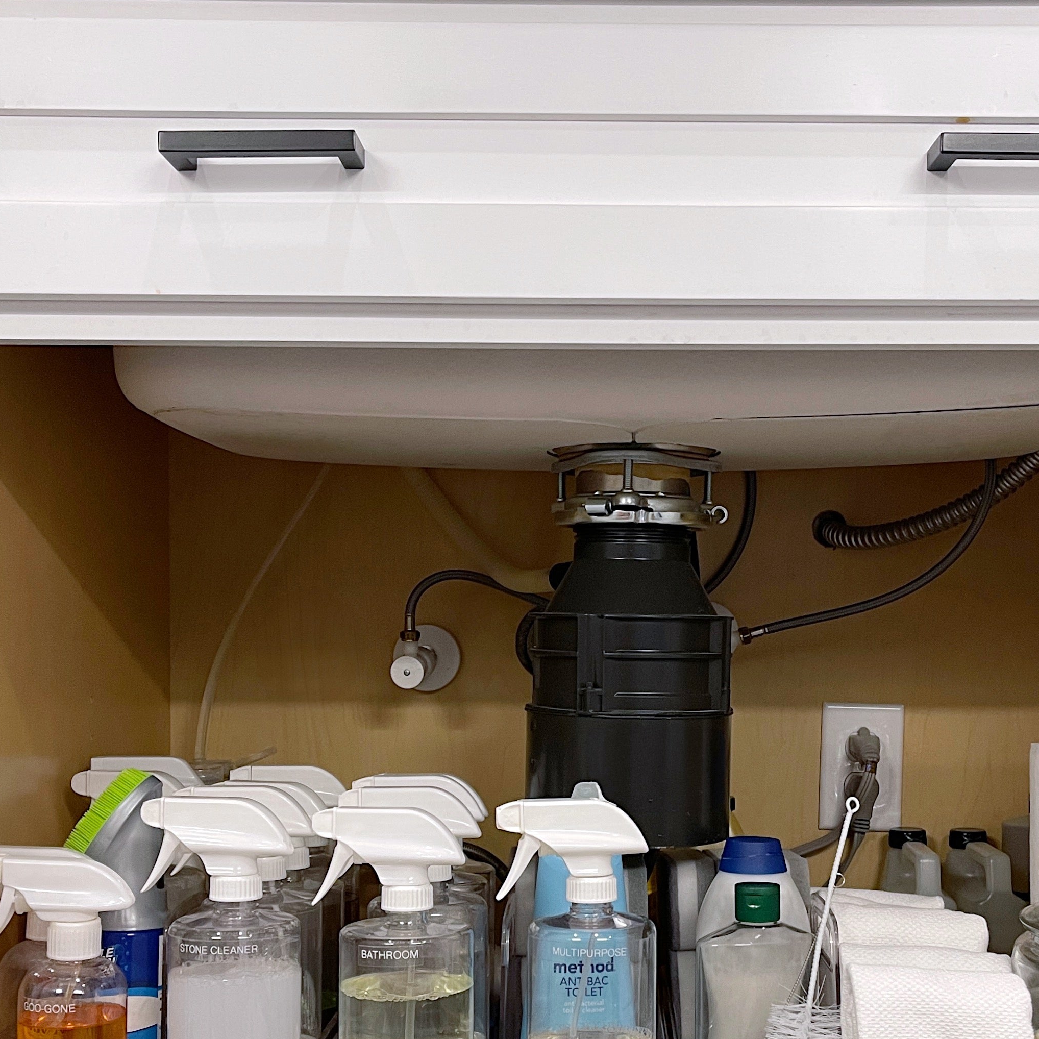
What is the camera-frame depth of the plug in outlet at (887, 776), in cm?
129.0
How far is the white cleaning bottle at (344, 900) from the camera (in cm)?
101.4
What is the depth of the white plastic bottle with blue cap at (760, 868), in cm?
90.8
